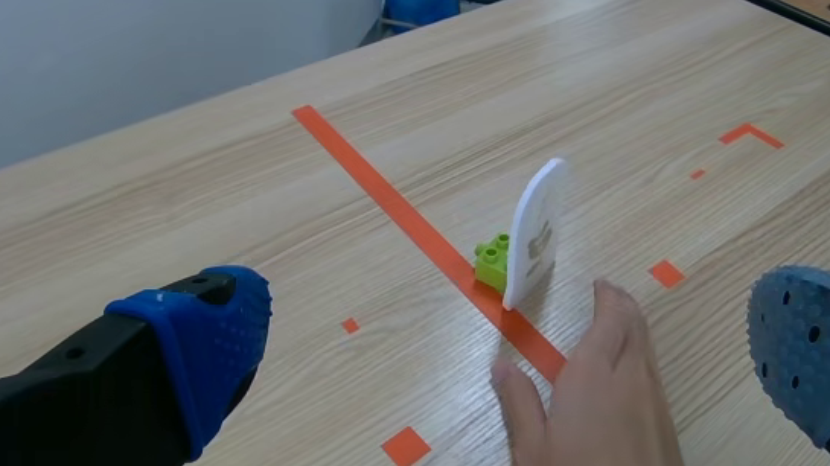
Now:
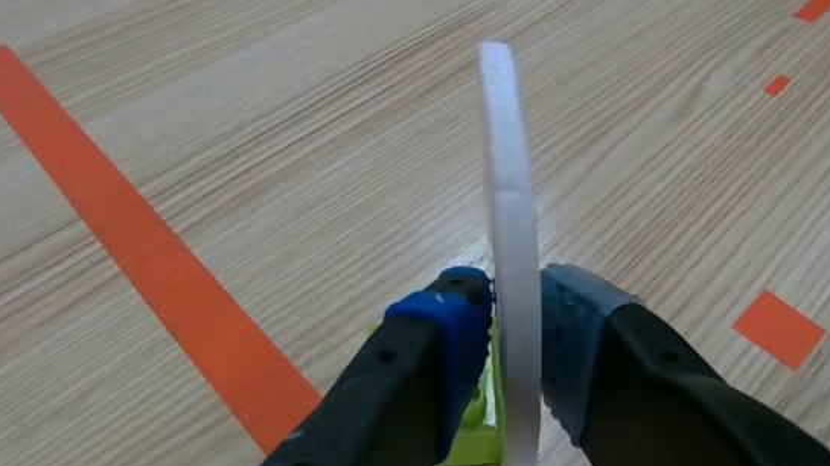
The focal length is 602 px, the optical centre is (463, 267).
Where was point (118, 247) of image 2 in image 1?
[387, 209]
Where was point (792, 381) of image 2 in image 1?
[665, 292]
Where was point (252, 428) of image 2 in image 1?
[453, 281]
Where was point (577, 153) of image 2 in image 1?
[594, 194]
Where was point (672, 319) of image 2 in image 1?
[621, 266]
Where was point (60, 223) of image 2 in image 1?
[359, 196]
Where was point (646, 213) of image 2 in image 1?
[621, 224]
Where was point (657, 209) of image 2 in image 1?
[626, 223]
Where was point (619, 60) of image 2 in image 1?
[622, 152]
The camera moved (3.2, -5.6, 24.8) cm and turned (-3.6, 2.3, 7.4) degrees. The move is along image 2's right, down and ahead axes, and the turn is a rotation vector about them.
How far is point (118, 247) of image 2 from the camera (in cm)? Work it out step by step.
In image 1: (387, 209)
Lens distortion: small
With the camera's turn undone = (387, 209) rotated by (3.6, -2.3, -7.4) degrees = (352, 182)
Shift in x = 352 - 118 = 234 px
Pixels from centre = 352 - 463 = -111 px
Depth = (focal length * move right - pixels from centre * move ahead) / shift = (602 * 3.2 - (-111) * 24.8) / 234 = (1926.4 - (-2752.8)) / 234 = 4679.2 / 234 = 20.0 cm
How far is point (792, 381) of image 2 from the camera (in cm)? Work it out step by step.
In image 1: (665, 292)
Lens distortion: small
With the camera's turn undone = (665, 292) rotated by (3.6, -2.3, -7.4) degrees = (638, 230)
Shift in x = 638 - 792 = -154 px
Pixels from centre = 638 - 463 = 175 px
Depth = (focal length * move right - pixels from centre * move ahead) / shift = (602 * 3.2 - 175 * 24.8) / (-154) = (1926.4 - 4340) / (-154) = -2413.6 / (-154) = 15.7 cm
